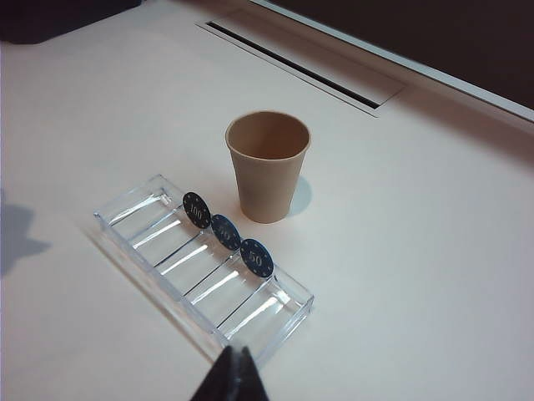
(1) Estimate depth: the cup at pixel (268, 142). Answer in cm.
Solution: 37.3 cm
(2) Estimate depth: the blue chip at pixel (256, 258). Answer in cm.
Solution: 33.1 cm
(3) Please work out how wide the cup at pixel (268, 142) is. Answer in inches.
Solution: 2.5 in
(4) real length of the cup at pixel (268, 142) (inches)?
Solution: 4.1 in
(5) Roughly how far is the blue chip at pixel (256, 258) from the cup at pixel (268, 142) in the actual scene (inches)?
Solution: 4.6 in
